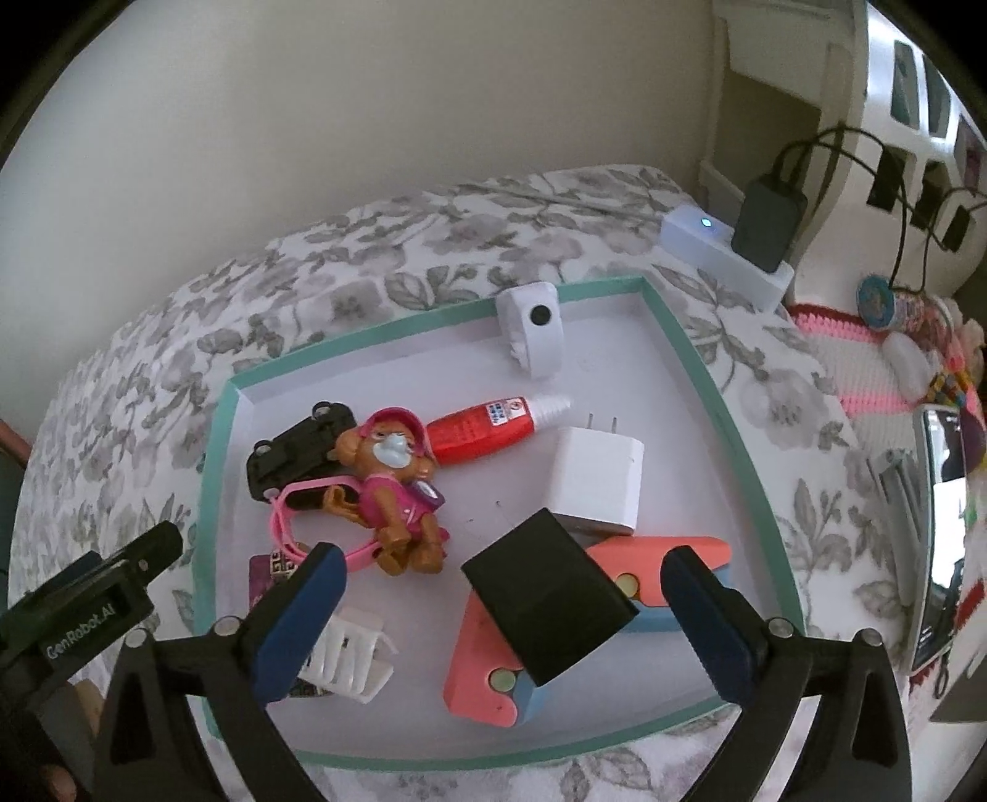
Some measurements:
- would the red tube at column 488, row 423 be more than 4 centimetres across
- no
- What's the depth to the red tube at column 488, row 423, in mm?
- 181 millimetres
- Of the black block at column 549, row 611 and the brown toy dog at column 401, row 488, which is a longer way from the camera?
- the brown toy dog
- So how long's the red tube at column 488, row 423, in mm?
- 73 millimetres
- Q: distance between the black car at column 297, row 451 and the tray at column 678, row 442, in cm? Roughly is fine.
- 20 centimetres
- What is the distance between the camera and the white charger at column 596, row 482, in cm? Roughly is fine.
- 15 centimetres
